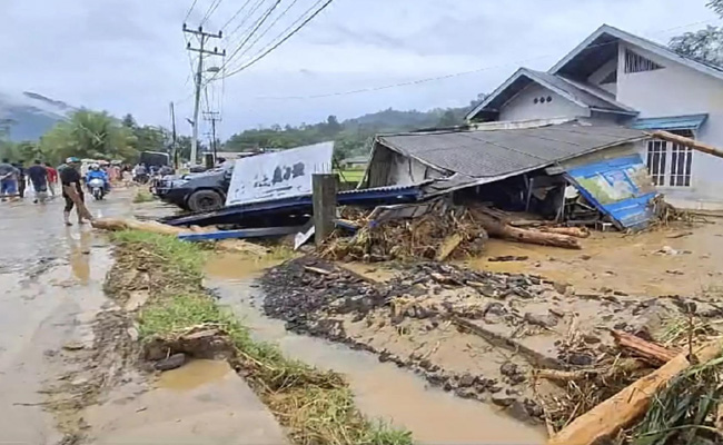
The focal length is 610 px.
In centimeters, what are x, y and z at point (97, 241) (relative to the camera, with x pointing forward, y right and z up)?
(1157, -502, -37)

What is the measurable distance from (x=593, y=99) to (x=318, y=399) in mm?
14729

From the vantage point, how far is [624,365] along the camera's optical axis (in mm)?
4359

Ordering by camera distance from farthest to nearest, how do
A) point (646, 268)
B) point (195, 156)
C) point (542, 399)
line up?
point (195, 156), point (646, 268), point (542, 399)

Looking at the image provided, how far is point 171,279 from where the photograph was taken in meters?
8.02

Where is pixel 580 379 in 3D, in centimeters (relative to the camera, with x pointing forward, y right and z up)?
(436, 156, -112)

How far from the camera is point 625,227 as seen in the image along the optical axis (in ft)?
38.0

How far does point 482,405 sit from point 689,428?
1584 mm

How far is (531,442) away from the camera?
396cm

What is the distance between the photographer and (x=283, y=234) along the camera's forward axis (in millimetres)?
12211

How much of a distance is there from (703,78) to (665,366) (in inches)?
529

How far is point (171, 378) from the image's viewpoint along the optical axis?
454 cm

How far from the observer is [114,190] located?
29.4 meters

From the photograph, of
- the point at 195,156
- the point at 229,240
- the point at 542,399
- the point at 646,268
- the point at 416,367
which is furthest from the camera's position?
the point at 195,156

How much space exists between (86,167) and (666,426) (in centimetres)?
3509

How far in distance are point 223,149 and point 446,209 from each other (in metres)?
49.6

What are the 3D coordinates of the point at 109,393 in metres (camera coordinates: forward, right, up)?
(4.31, -1.78, -1.21)

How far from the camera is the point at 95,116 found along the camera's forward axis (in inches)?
1941

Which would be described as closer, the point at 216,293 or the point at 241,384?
the point at 241,384

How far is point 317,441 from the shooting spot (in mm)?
3617

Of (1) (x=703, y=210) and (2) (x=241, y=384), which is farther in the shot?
(1) (x=703, y=210)

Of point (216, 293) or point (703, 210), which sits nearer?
point (216, 293)

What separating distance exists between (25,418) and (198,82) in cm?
3049
